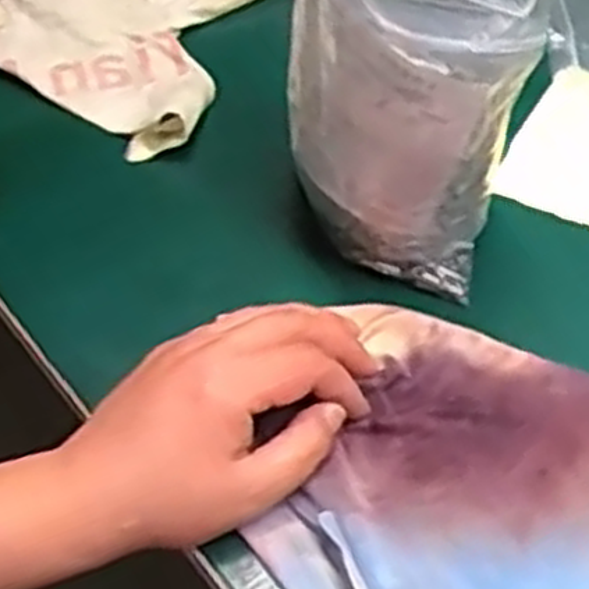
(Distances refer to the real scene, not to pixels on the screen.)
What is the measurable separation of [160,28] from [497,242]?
25.1 centimetres

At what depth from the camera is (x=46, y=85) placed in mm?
616

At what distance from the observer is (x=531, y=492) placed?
0.437m

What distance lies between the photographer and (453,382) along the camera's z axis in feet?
1.534

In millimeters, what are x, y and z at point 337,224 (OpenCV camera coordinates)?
(20, -33, 492)

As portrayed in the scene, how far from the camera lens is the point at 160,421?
412 mm

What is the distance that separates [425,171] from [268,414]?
12.0 cm

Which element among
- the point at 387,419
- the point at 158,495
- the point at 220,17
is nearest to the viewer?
the point at 158,495

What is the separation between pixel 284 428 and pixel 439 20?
0.174 metres

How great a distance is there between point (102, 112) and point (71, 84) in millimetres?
27

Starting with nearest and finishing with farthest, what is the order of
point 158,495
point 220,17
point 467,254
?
point 158,495 < point 467,254 < point 220,17

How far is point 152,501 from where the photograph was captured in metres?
0.413

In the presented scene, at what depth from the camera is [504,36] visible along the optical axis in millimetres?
395

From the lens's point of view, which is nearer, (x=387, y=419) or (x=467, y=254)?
(x=387, y=419)

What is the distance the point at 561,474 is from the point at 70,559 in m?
0.199

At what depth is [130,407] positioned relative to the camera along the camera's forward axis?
427 mm

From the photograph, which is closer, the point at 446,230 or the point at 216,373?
the point at 216,373

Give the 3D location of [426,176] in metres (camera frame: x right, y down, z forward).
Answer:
(0.056, -0.050, 0.443)

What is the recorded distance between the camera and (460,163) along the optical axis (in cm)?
43.7

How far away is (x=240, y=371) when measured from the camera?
42.1 cm

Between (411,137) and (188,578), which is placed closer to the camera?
(411,137)

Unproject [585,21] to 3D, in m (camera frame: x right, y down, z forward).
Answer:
(0.178, -0.166, 0.622)

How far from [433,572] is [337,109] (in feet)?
0.629
